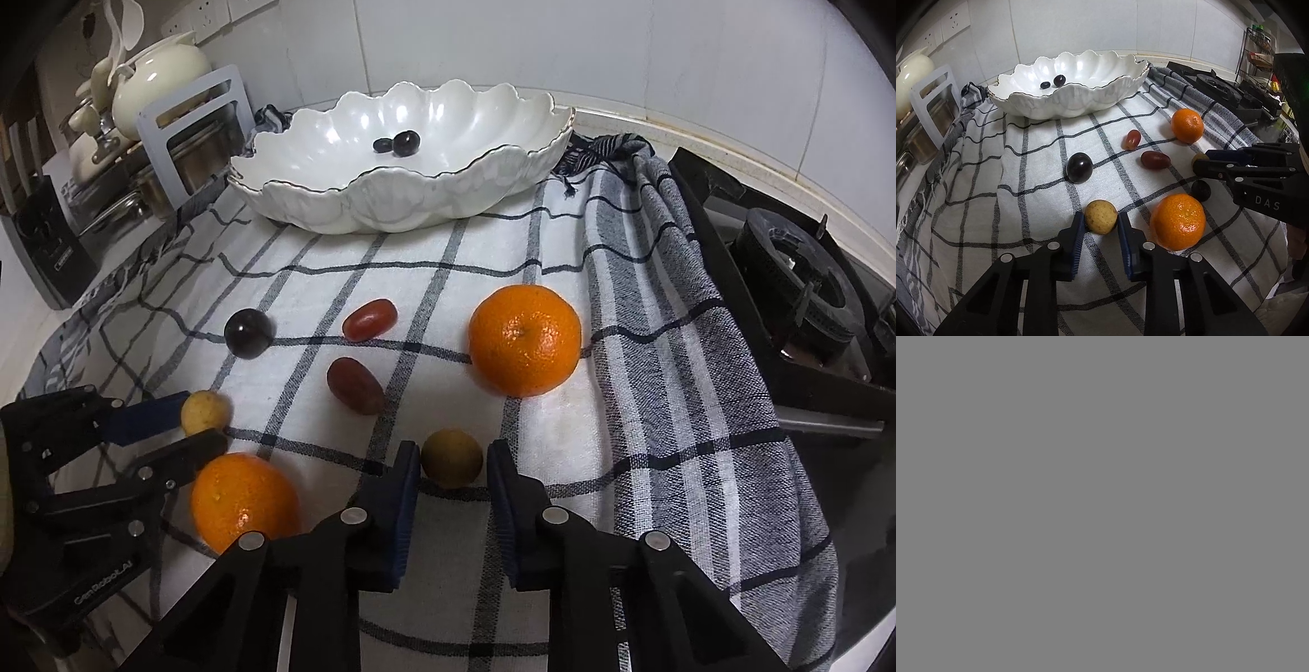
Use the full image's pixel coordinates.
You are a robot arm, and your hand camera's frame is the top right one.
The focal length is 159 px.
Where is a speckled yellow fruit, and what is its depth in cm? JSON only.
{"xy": [1101, 216], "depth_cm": 11.2}
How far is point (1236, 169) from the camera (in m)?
0.09
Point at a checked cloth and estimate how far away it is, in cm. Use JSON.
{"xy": [1040, 196], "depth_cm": 14.6}
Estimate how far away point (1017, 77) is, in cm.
25.8
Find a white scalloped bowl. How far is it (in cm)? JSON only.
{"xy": [1061, 103], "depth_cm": 16.2}
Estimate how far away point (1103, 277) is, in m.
0.10
